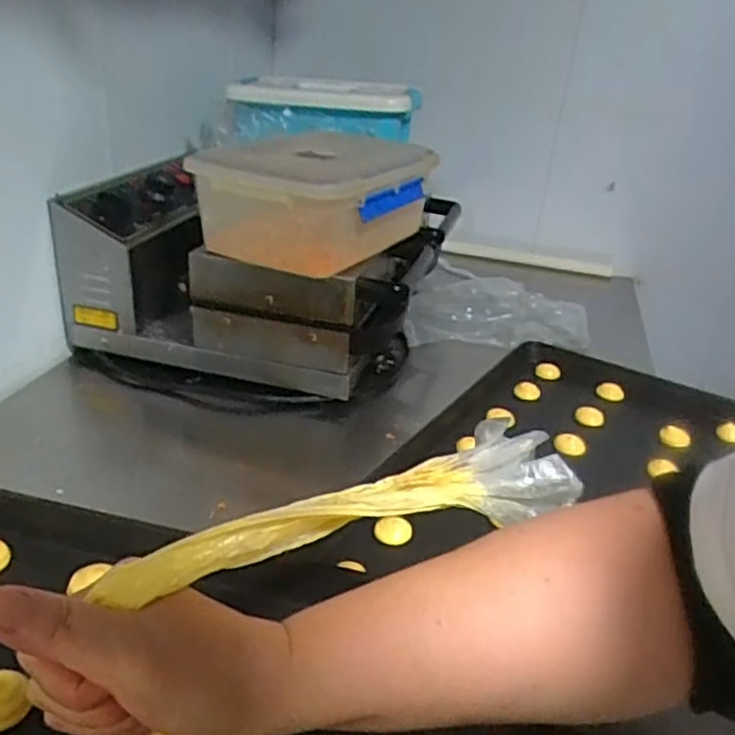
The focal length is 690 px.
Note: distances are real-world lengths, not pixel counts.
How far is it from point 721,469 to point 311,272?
1.833 feet

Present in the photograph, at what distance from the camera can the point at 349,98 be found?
1.034m

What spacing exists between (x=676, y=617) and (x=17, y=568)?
16.41 inches

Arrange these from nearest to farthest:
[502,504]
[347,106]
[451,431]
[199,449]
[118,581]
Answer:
[118,581], [502,504], [451,431], [199,449], [347,106]

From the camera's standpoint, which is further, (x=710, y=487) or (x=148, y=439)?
(x=148, y=439)

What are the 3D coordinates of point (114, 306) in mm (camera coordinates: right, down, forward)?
(-333, -80, 910)

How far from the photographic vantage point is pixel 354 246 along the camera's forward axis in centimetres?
83.0

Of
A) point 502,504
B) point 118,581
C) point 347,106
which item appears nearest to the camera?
point 118,581

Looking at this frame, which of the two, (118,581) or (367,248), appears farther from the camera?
(367,248)

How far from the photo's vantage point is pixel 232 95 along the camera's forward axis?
42.88 inches

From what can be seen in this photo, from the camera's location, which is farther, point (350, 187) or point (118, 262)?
point (118, 262)

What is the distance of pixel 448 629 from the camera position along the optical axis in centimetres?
29.2

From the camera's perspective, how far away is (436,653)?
28.8 centimetres

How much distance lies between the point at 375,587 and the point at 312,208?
1.647 ft

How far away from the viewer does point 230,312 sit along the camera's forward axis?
34.22 inches

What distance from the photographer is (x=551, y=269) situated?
58.00 inches

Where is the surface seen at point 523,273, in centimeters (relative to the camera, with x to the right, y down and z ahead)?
(34.1, -20.5, 151.2)

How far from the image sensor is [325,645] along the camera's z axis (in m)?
0.285

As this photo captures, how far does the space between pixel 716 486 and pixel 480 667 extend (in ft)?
0.424

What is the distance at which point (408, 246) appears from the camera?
96.8 centimetres

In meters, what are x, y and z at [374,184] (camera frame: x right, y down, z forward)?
(0.008, -0.208, 0.786)

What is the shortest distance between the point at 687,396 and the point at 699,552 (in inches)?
26.44

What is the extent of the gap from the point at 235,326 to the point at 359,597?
608mm
